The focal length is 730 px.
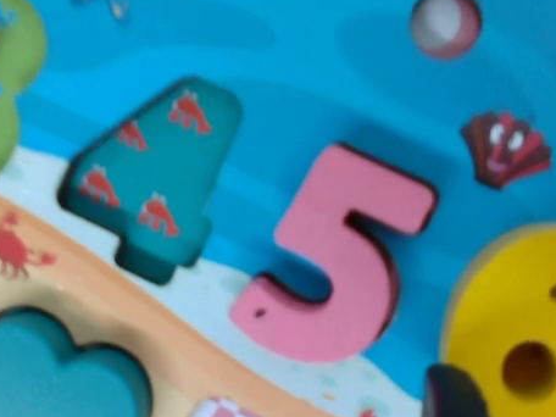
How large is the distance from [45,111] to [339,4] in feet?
0.193

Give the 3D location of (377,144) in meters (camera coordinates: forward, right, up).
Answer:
(0.134, 0.018, 0.012)

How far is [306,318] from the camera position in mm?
132

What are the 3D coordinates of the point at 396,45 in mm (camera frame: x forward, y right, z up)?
(132, 21, 29)

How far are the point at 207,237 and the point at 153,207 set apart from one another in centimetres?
1.3

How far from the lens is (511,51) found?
0.426 ft

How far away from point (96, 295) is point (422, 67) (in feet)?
0.246

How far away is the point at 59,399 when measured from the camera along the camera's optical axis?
0.138 metres

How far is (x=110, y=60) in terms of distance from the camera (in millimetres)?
139

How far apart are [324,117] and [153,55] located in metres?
0.034

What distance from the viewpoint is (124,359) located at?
141 millimetres

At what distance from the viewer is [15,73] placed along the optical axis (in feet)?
0.470

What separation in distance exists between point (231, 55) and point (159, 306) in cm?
5.0

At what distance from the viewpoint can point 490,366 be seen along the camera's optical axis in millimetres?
126

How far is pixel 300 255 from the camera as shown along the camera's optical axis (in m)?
0.137

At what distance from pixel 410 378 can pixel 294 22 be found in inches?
2.72

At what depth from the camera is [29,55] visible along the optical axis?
14.2 cm

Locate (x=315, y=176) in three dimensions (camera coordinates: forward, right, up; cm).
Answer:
(13.0, 0.7, 0.6)
